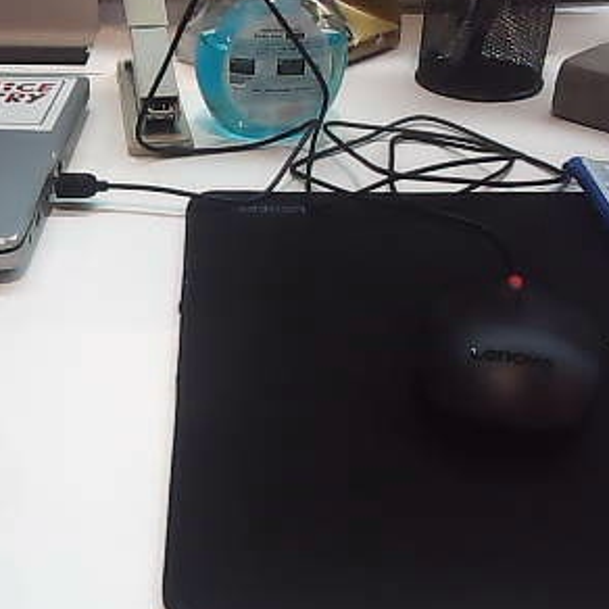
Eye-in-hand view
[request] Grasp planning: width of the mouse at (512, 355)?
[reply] About 5.8cm.
